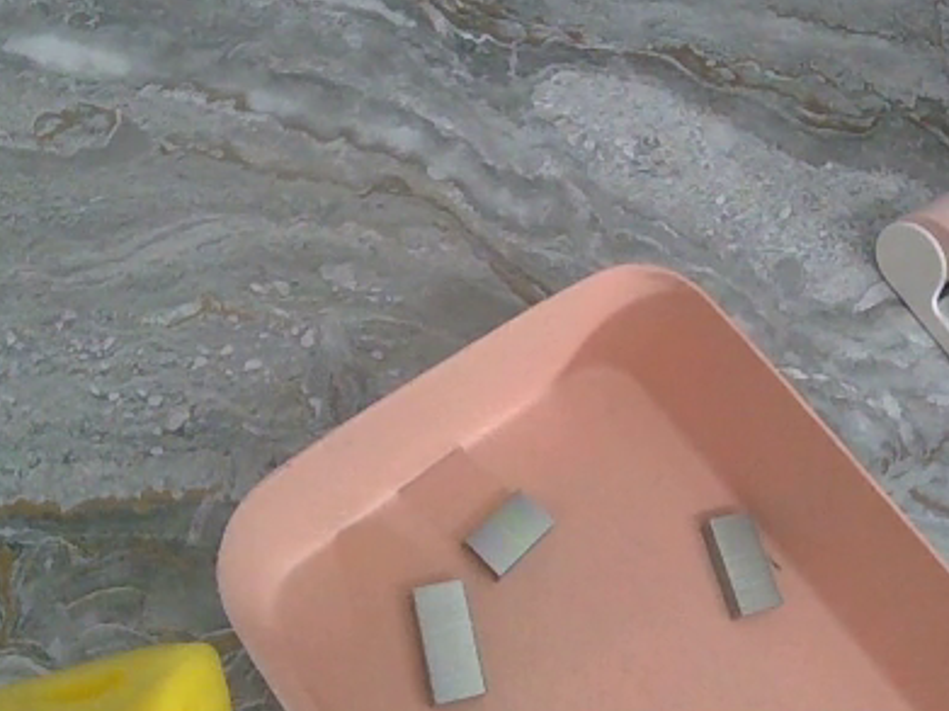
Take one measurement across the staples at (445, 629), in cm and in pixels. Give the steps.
Physical span ~ 2.7 cm
Edges: (435, 583), (460, 699)
Span in pixels = sqrt((460 - 435)**2 + (699 - 583)**2) = 119 px
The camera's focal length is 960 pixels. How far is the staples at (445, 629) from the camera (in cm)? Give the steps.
Distance from the camera = focal length * physical span / span in pixels = 960 * 2.7 / 119 = 21.8 cm
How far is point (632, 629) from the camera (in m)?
0.236
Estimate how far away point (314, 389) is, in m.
0.246
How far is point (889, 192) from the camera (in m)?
0.330
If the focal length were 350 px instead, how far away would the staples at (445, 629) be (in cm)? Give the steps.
Distance from the camera = focal length * physical span / span in pixels = 350 * 2.7 / 119 = 7.9 cm
